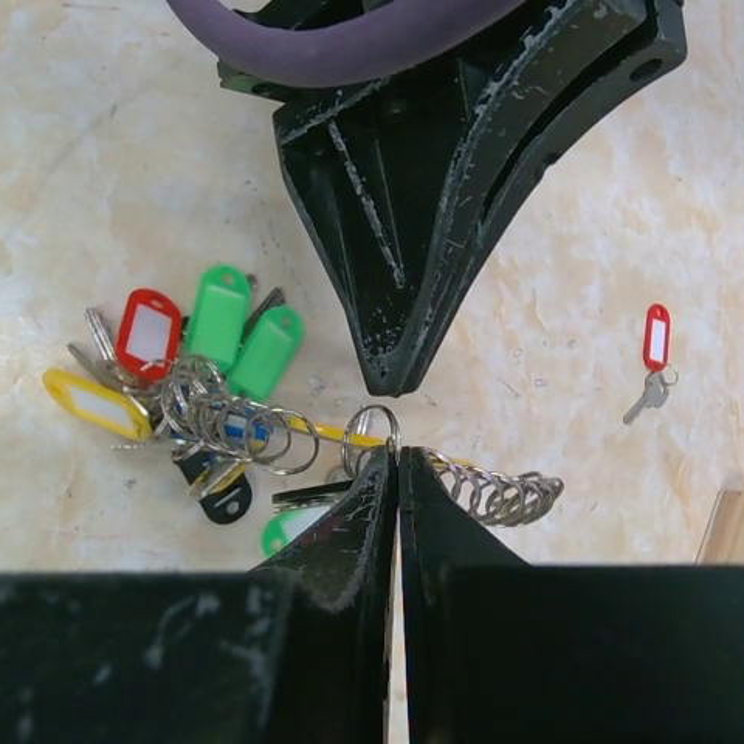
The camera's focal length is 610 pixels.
The true length of the red tag near (148, 341), not its pixel size, is 35 mm.
Depth-wise, of the yellow tag near (96, 403) and the green-tagged key near (272, 344), the nearer is the yellow tag.
